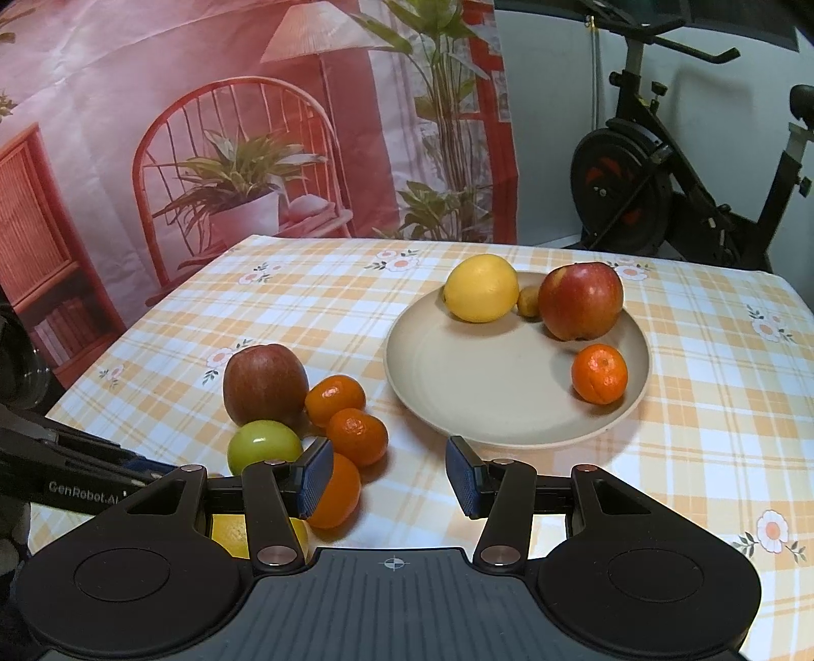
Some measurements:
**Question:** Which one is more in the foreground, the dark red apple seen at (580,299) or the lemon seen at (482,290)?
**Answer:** the dark red apple

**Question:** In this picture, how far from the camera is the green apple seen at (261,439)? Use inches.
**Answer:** ~8.2 inches

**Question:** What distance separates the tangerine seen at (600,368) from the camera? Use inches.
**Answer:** ~8.4 inches

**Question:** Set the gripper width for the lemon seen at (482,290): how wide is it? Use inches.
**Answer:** ~2.5 inches

